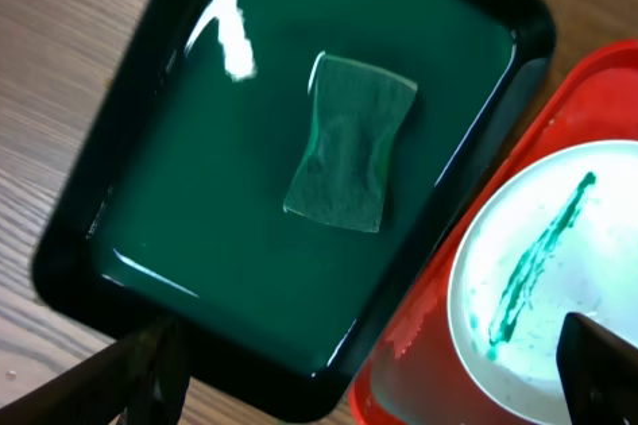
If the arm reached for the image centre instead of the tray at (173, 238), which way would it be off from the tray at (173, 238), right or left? right
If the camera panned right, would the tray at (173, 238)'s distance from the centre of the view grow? yes
